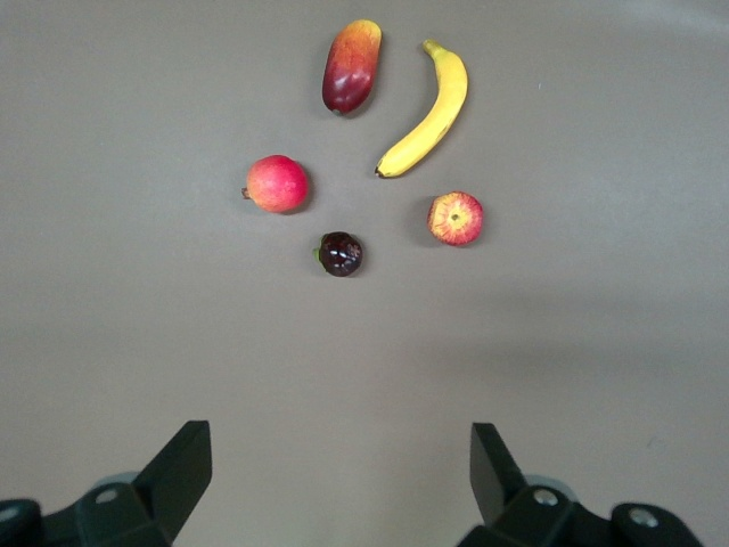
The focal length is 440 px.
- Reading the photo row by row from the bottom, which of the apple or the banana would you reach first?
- The apple.
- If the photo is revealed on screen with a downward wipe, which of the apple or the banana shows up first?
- The banana.
